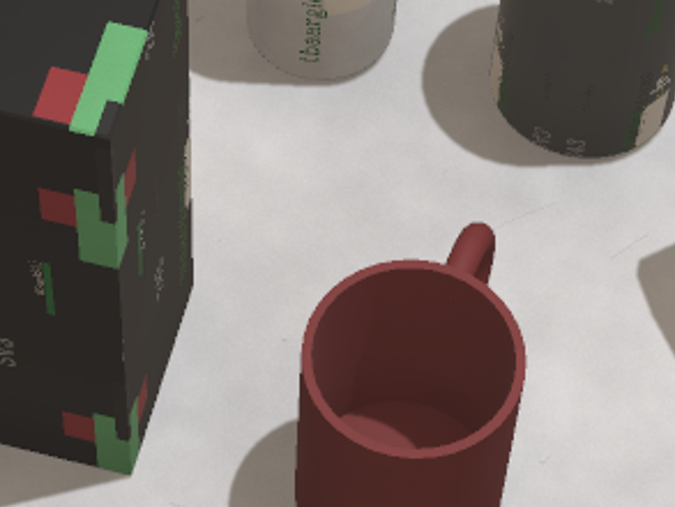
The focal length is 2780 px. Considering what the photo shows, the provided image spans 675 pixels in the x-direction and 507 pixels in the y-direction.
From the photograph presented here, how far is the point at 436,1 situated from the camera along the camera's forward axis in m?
1.001

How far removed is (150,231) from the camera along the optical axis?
825 millimetres

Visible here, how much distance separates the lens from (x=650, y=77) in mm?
928

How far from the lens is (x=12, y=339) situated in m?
0.839

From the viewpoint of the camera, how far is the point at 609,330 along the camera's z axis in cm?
93.4

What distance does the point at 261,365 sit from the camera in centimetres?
92.3

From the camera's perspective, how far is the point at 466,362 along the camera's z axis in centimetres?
87.6
